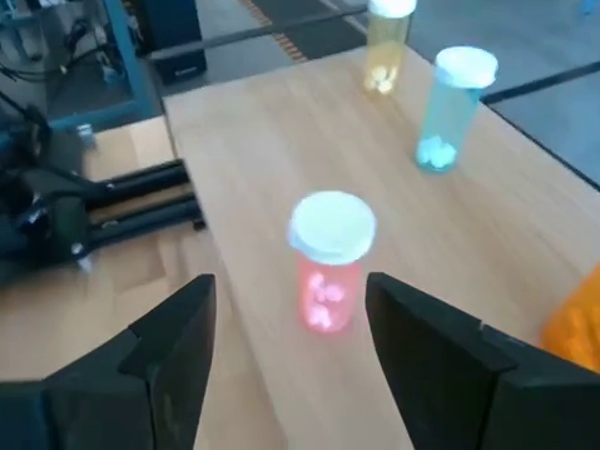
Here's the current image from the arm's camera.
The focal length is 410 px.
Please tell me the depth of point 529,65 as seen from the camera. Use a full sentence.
Measured from the camera, point 529,65 is 83.4 in away.
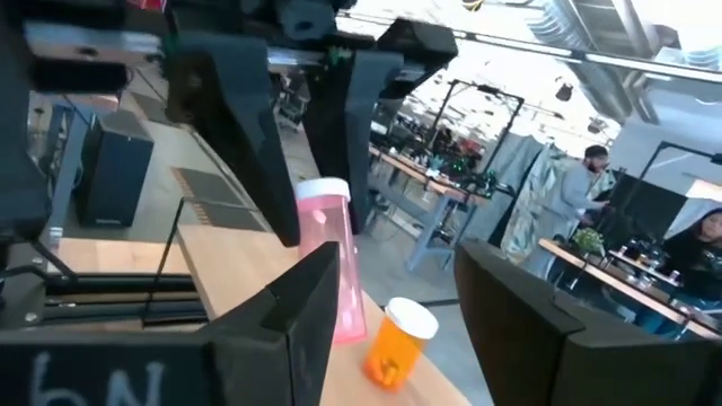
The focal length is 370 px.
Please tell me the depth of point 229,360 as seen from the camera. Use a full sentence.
Measured from the camera, point 229,360 is 1.6 in away.
